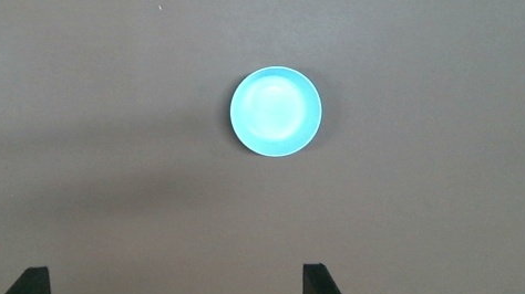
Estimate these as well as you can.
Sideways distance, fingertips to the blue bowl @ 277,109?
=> Roughly 4.5in right.
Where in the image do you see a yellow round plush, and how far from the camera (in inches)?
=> I don't see a yellow round plush.
